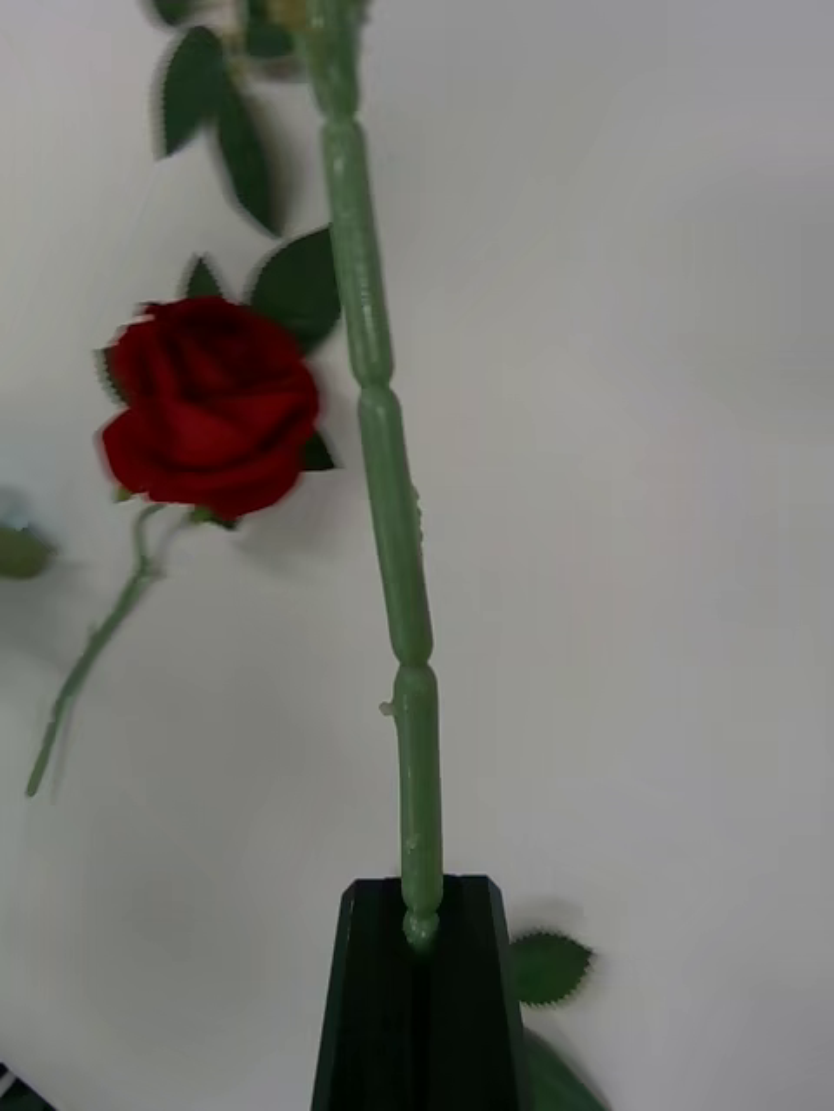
From this vantage point, how far off is the red flower?
A. 41.0 centimeters
B. 64.5 centimeters
C. 26.1 centimeters
C.
Wider than 3.7 centimeters? I mean the red flower.
A. Yes
B. No
A.
